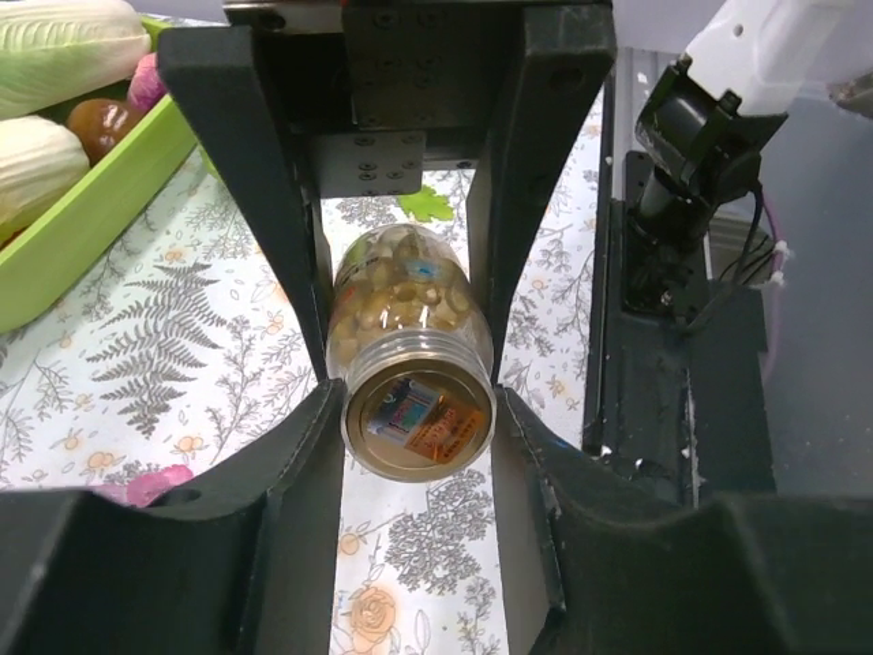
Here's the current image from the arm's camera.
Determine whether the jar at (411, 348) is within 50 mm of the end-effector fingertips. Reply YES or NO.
YES

